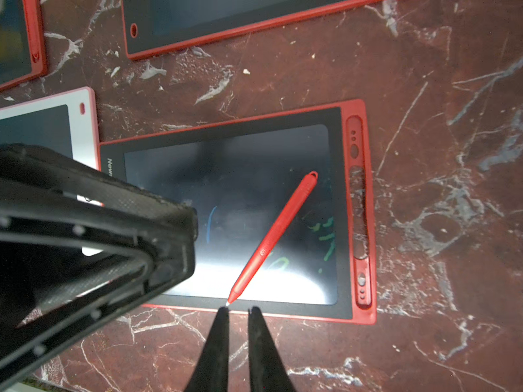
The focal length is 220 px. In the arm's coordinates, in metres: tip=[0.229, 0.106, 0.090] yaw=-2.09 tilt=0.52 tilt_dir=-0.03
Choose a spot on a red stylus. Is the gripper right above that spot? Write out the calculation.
Red stylus: pixel (309, 183)
Spot straight below the gripper: (264, 262)
Gap right in the image ~ 0.031 m
Gap up in the image ~ 0.056 m
Image right, in the arm's axes = (cos(yaw), sin(yaw)) = (cos(-2.09), sin(-2.09)) = (-0.496, -0.868)
Image up, in the arm's axes = (-sin(yaw), cos(yaw)) = (0.868, -0.496)
Move = gap right * image right + gap up * image up = 0.031 * (-0.496, -0.868) + 0.056 * (0.868, -0.496) = (0.033, -0.055) m
Target = tip + move = (0.229, 0.106) + (0.033, -0.055) = (0.262, 0.051) m
Length of the move = sqrt(0.033**2 + (-0.055)**2) = 0.064 m
Lined up (within 0.02 m)? 0.064 >= 0.02, so no
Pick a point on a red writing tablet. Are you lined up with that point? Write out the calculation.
Red writing tablet: pixel (232, 168)
Spot straight below the gripper: (264, 262)
Gap right in the image ~ -0.026 m
Gap up in the image ~ 0.067 m
Image right, in the arm's axes = (cos(yaw), sin(yaw)) = (cos(-2.09), sin(-2.09)) = (-0.496, -0.868)
Image up, in the arm's axes = (-sin(yaw), cos(yaw)) = (0.868, -0.496)
Move = gap right * image right + gap up * image up = -0.026 * (-0.496, -0.868) + 0.067 * (0.868, -0.496) = (0.071, -0.011) m
Target = tip + move = (0.229, 0.106) + (0.071, -0.011) = (0.300, 0.095) m
Length of the move = sqrt(0.071**2 + (-0.011)**2) = 0.072 m
Lined up (within 0.02 m)? 0.072 >= 0.02, so no
